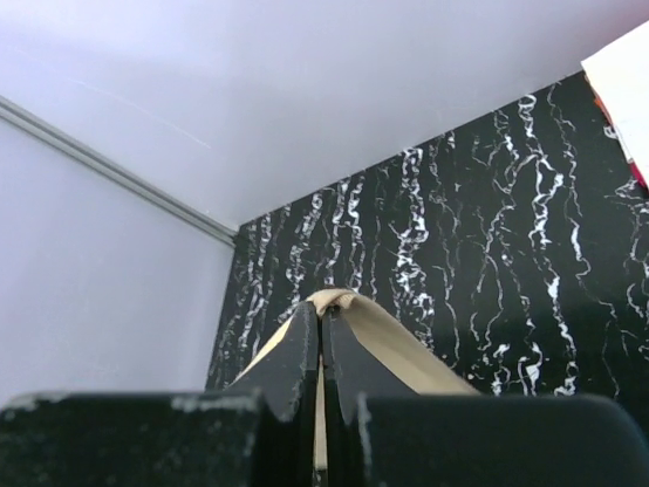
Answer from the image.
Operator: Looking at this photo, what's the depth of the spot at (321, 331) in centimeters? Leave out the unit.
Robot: 11.9
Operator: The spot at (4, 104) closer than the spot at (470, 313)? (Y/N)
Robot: N.
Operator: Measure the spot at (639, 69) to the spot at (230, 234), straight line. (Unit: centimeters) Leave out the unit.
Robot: 90.6
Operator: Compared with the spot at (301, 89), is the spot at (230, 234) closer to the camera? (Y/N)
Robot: N.
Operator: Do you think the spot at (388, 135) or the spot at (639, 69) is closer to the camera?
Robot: spot at (639, 69)
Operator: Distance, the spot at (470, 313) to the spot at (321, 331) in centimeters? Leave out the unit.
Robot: 56.2
